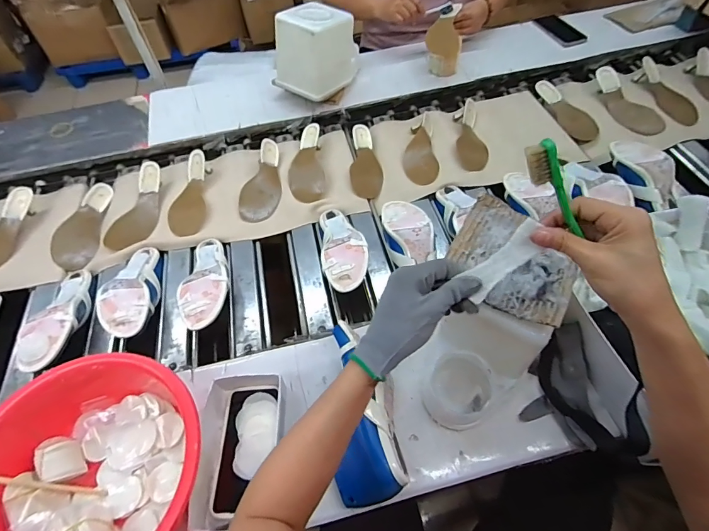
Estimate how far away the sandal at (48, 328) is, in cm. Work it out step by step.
Endpoints: (92, 276), (17, 369)
Actual span ≈ 21.4 cm
Apparent span = √((92 − 17)² + (369 − 276)²) = 119 px
Focal length ≈ 390 px
Distance = focal length × actual span / apparent span = 390 × 21.4 / 119 = 70.1 cm
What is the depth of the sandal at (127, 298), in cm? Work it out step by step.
Endpoints: (159, 254), (97, 318)
Actual span ≈ 16.8 cm
Apparent span = √((159 − 97)² + (318 − 254)²) = 89 px
Distance = focal length × actual span / apparent span = 390 × 16.8 / 89 = 73.6 cm
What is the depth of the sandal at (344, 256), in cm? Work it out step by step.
Endpoints: (337, 209), (341, 292)
Actual span ≈ 16.2 cm
Apparent span = √((341 − 337)² + (292 − 209)²) = 83 px
Distance = focal length × actual span / apparent span = 390 × 16.2 / 83 = 76.1 cm
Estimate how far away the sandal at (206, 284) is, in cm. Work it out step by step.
Endpoints: (222, 245), (186, 327)
Actual span ≈ 16.8 cm
Apparent span = √((222 − 186)² + (327 − 245)²) = 90 px
Distance = focal length × actual span / apparent span = 390 × 16.8 / 90 = 72.8 cm
